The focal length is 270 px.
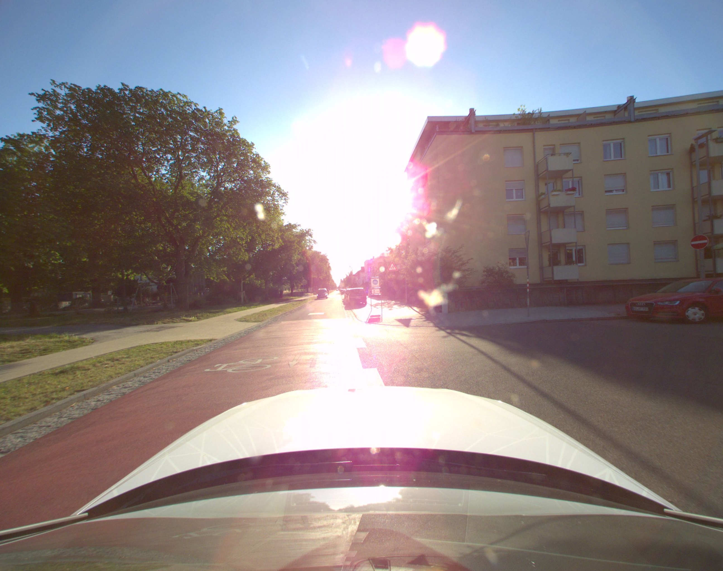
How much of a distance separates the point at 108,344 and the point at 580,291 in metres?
20.2

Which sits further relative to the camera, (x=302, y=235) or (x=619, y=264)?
(x=302, y=235)

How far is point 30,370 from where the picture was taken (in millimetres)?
5730

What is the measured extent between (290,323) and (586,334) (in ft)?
37.4

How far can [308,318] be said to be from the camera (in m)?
15.1

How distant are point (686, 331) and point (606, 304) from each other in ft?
24.7

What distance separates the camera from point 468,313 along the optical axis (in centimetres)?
1291

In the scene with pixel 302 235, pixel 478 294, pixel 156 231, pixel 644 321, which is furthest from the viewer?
pixel 302 235

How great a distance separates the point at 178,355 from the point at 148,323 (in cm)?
890

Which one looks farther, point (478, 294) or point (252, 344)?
point (478, 294)

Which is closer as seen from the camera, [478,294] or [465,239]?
[478,294]

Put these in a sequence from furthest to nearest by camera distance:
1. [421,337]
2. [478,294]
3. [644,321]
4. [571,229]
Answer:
[571,229]
[478,294]
[644,321]
[421,337]

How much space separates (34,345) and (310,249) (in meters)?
45.0

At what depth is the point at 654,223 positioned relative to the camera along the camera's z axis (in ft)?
69.6

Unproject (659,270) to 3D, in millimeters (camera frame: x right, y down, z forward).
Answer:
(22749, -1044, 21008)

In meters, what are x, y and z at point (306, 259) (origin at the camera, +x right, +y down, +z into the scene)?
(-11.79, -4.77, 53.31)

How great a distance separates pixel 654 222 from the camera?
2121 centimetres

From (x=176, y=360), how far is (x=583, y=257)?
1080 inches

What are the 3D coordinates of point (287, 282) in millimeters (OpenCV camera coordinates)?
(-13540, -233, 46340)

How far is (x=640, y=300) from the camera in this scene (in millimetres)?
9381

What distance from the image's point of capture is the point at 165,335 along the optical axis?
10297mm

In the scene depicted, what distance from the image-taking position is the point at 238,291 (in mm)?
30069

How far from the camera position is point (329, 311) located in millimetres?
19497
